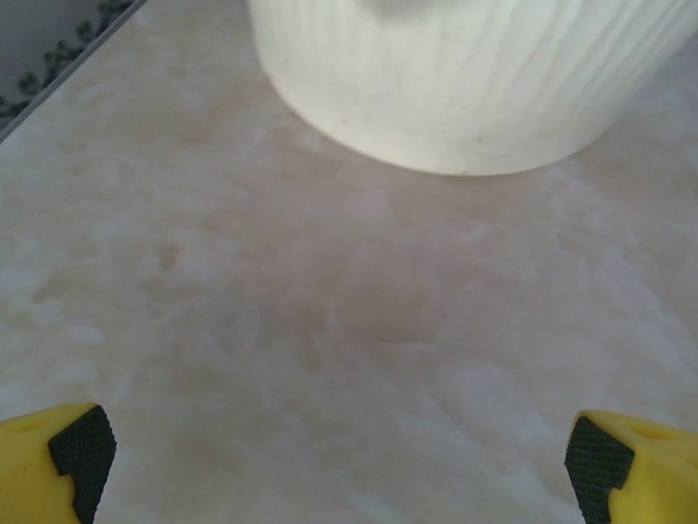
Q1. Can you tell how far the surface at (524, 471) is from the camera?
A1. 0.165m

Q2. Which of the surface at (123, 273) and the surface at (592, 192) is at the greater distance from the camera?
A2. the surface at (592, 192)

Q3. Depth estimate for the surface at (317, 223), please.
A3. 0.209m

Q4. The surface at (531, 366) is how far from the camera?
A4. 0.183m

Q5. How far into the scene is the surface at (14, 85), counting from the camera?
A5. 0.274m

Q6. How much distance separates the camera from the surface at (254, 245)?
A6. 0.202m

Q7. Please give distance of the surface at (123, 273) from the surface at (317, 223).
A7. 0.086m

